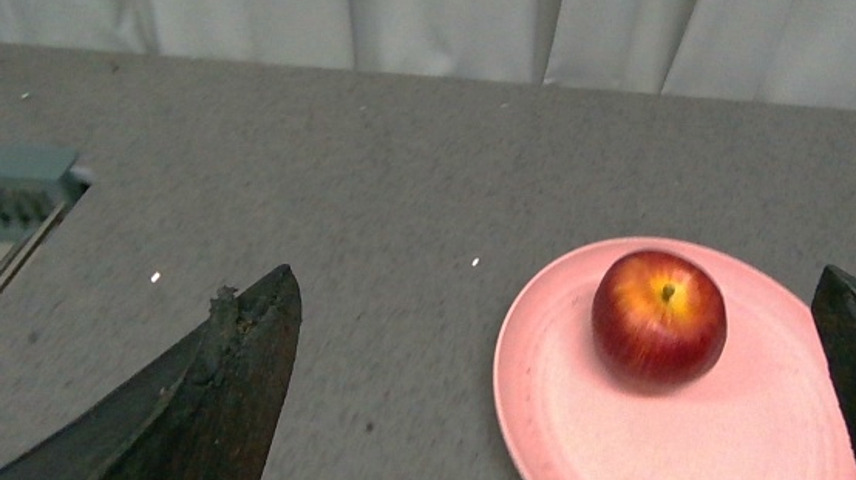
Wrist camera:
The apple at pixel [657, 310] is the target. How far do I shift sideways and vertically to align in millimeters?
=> Adjust 81 mm to the right and 171 mm down.
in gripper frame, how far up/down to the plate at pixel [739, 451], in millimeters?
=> The up/down offset of the plate at pixel [739, 451] from the tool axis, in the gripper's frame, is 249 mm down.
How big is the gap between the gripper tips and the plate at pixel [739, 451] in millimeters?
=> 318 mm in a straight line.
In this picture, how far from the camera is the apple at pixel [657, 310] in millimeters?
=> Maybe 343 mm.
